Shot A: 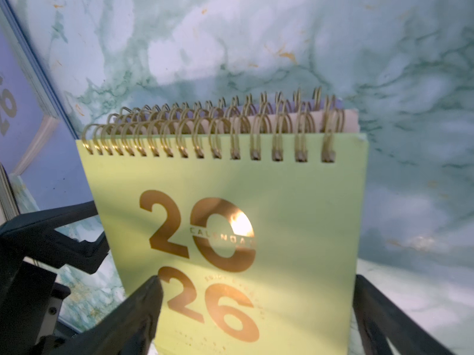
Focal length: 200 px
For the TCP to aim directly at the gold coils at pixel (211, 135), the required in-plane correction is 0.7 in left and 2.5 in up.
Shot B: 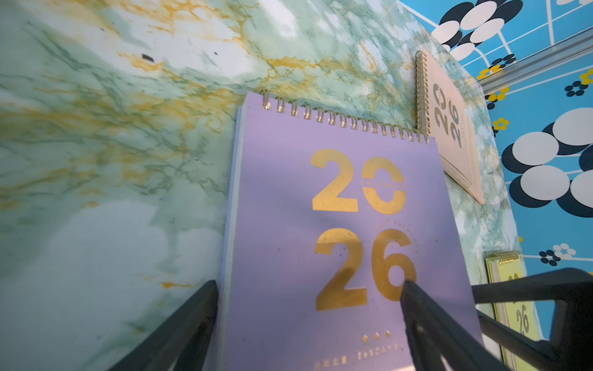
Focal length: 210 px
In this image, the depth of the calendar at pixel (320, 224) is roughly 4.6 in.
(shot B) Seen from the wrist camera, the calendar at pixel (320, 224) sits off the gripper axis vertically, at 0.5 in up.
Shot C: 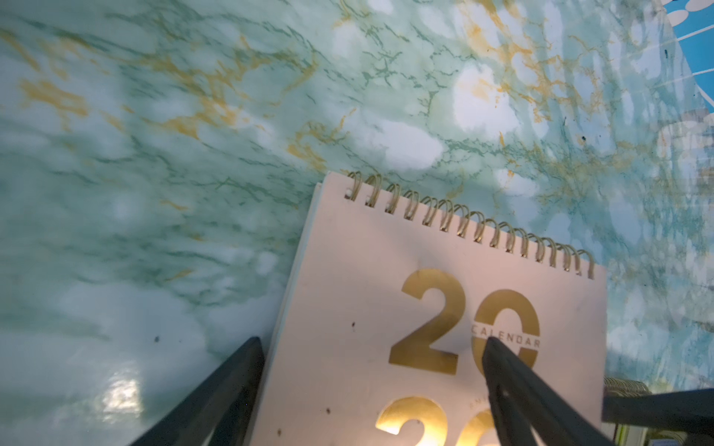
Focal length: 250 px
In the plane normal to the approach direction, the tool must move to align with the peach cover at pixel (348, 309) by 0.3 in left and 0.5 in up.
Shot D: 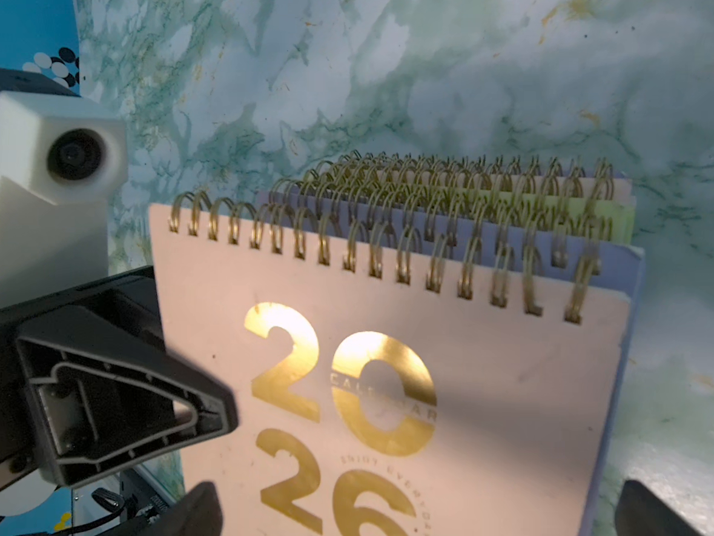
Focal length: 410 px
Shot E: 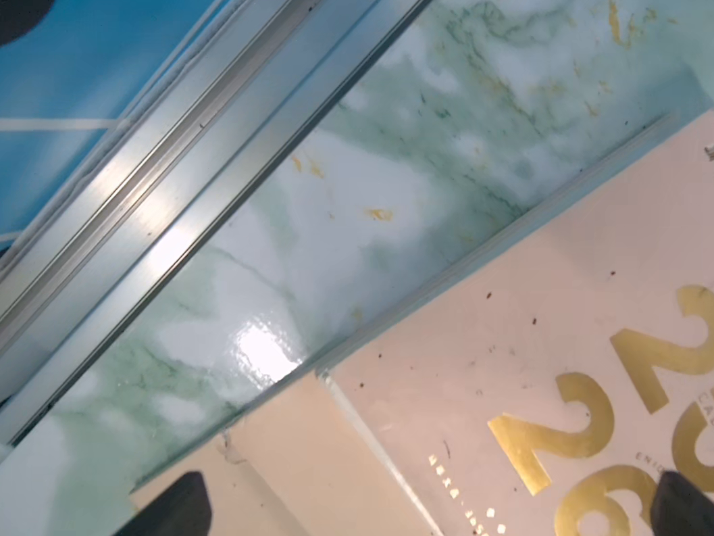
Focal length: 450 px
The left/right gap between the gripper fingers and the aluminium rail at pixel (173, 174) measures 3.7 in left.
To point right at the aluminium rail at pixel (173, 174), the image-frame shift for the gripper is up.
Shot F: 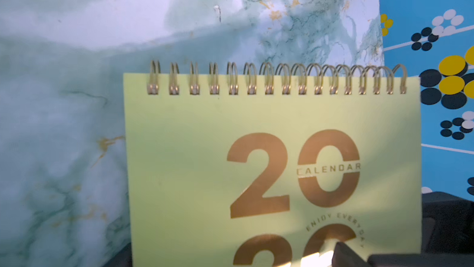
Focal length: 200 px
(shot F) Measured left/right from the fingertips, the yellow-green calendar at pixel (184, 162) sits 0.8 in left.
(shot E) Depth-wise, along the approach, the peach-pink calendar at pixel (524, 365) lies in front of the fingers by 2.1 in.
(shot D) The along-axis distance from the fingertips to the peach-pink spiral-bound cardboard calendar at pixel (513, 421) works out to 0.6 in.
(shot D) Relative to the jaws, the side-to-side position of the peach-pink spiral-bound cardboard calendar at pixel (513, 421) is 1.0 in right.
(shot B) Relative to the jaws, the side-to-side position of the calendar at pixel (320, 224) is 0.3 in right.
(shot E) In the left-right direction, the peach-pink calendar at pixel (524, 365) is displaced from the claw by 1.3 in right.
